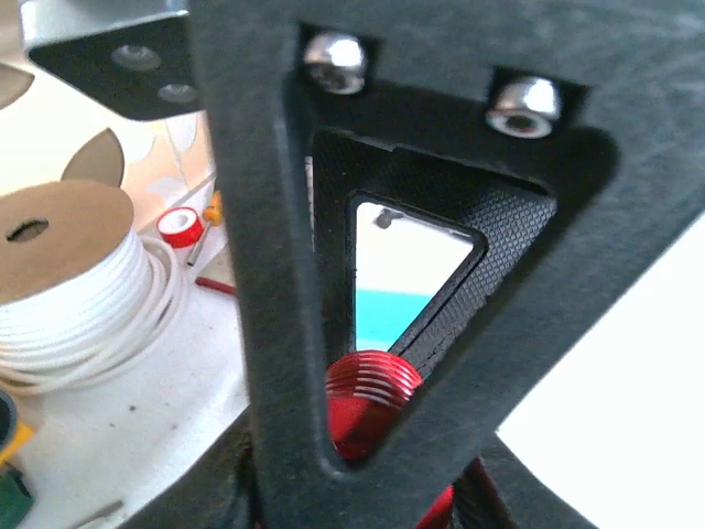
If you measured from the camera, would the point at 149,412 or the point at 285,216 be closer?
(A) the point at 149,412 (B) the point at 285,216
B
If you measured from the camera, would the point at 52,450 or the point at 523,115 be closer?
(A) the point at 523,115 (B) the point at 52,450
A
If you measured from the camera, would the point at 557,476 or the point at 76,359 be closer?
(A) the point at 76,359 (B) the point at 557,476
B
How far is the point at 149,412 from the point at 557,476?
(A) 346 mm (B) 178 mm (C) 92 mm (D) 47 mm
A
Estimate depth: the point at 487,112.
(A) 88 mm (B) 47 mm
B
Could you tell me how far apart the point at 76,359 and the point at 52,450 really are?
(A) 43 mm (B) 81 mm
B
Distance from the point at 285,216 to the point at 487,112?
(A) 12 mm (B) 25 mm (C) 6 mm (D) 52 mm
B
